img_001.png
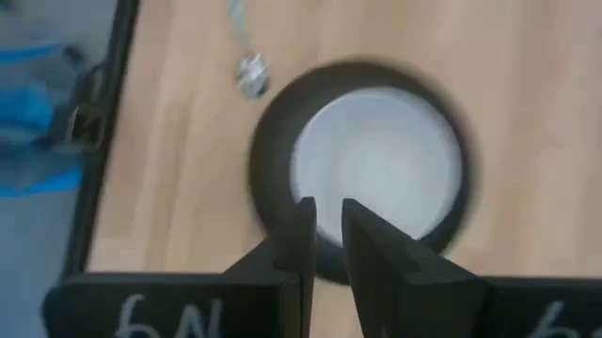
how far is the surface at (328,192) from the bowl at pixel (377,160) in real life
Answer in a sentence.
That's roughly 6.4 cm.
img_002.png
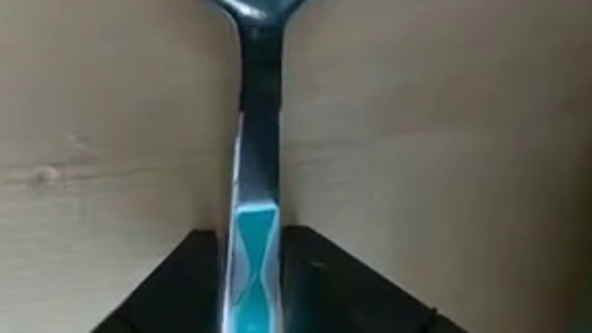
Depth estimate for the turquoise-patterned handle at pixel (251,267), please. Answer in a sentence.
It's 11.0 cm away.
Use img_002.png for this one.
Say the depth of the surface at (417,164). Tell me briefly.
12.0 cm, roughly.
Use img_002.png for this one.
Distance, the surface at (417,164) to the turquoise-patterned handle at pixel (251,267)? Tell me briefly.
~3.4 cm
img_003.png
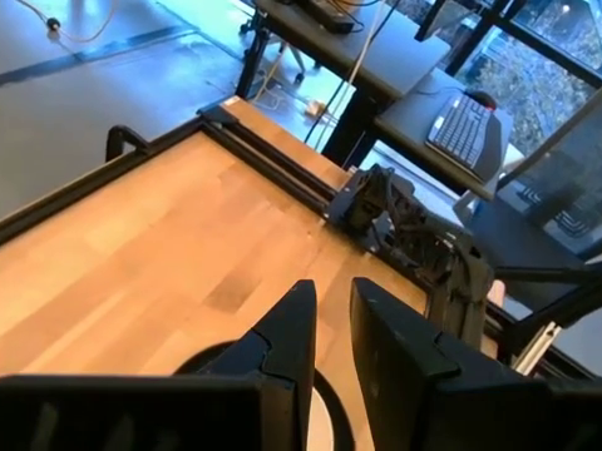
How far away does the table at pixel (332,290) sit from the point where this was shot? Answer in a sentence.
The table at pixel (332,290) sits about 69.8 cm away.
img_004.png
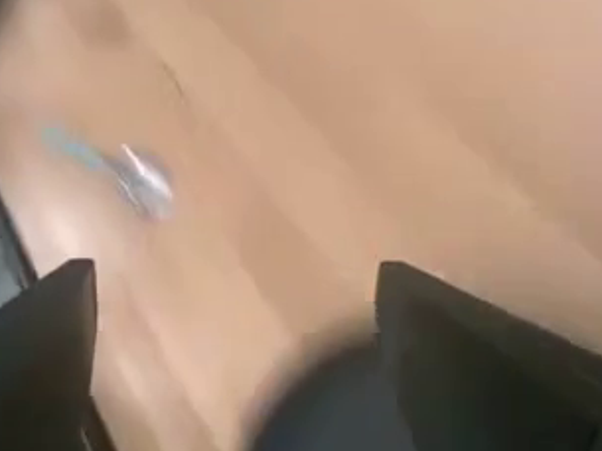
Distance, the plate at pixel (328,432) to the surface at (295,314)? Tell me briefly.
~6.2 cm
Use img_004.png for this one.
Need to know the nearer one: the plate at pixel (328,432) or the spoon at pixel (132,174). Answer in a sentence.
The plate is the nearer one.
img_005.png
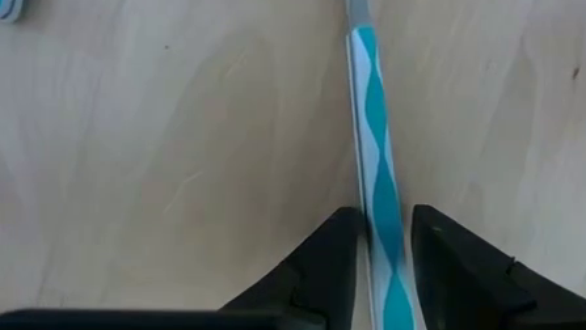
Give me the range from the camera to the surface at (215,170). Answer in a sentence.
I'd estimate 10.2 cm.
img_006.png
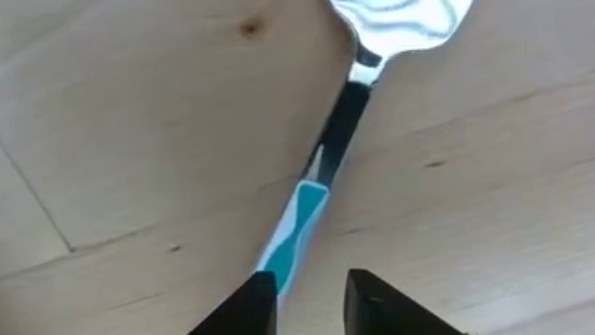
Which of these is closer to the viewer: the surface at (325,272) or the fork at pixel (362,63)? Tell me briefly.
The fork at pixel (362,63), it seems.
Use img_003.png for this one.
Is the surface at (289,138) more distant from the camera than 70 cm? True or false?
True
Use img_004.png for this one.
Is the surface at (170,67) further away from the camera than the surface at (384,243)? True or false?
True
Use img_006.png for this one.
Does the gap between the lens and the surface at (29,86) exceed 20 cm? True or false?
False
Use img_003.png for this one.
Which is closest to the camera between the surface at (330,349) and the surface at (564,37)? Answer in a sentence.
I'd say the surface at (330,349).
